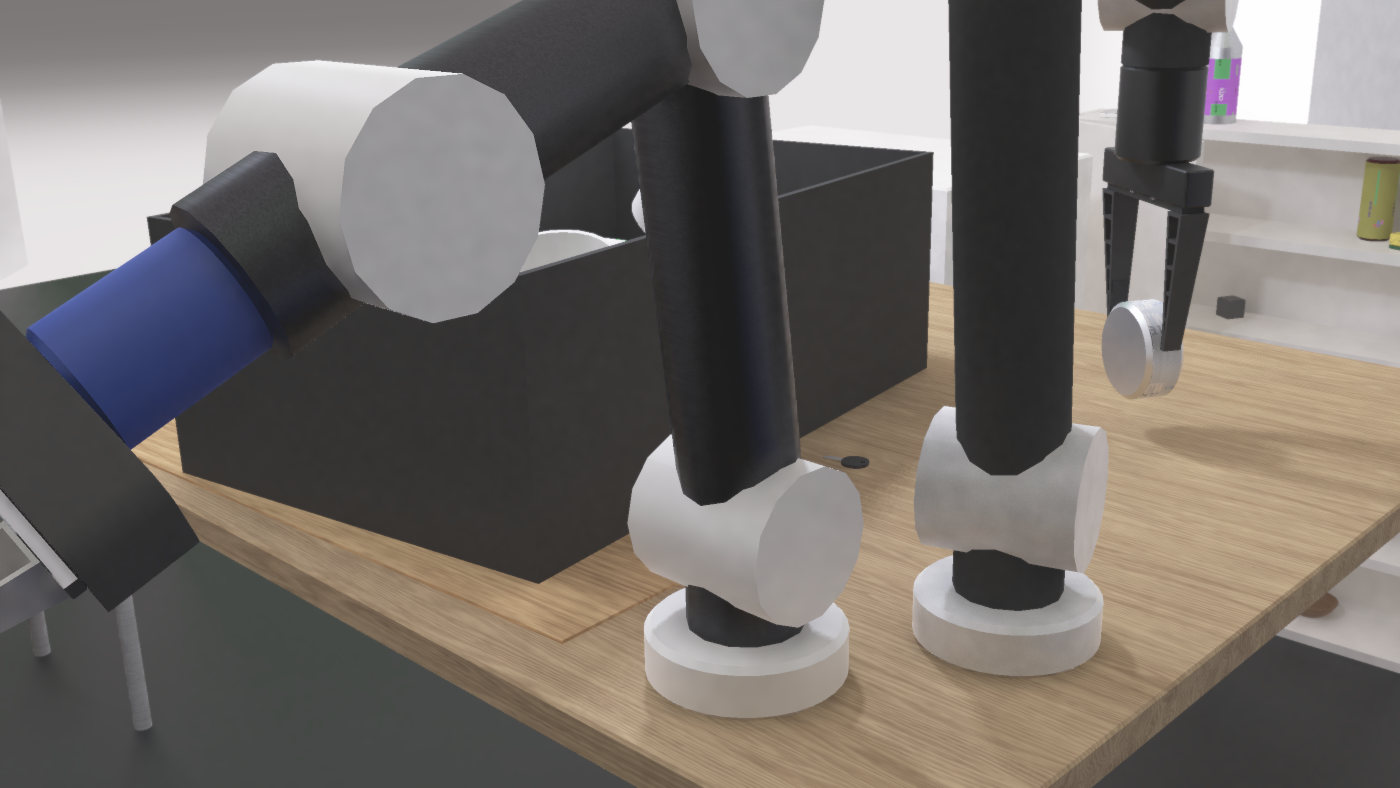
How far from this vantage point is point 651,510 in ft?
2.74

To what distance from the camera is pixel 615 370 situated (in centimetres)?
102.6

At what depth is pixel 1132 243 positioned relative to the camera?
1.26 metres

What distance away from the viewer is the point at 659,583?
99.1cm

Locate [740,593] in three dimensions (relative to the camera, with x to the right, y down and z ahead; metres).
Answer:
(0.023, 0.112, 0.798)

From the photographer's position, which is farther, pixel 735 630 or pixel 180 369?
pixel 735 630

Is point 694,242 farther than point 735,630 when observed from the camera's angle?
No

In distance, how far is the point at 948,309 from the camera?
1.69 meters

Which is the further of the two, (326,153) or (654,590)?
(654,590)

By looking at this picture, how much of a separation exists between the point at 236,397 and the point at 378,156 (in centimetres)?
67.6

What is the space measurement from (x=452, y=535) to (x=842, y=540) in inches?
12.99

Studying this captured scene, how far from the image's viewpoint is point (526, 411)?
955mm

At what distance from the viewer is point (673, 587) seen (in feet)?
3.25

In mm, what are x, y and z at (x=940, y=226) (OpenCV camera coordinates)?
(345, -240, 2045)

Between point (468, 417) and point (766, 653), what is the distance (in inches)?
11.43

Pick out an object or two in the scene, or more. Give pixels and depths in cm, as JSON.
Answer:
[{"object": "key", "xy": [850, 461], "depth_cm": 120.7}]

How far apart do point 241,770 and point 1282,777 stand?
1585 millimetres

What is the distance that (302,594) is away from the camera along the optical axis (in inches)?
40.94
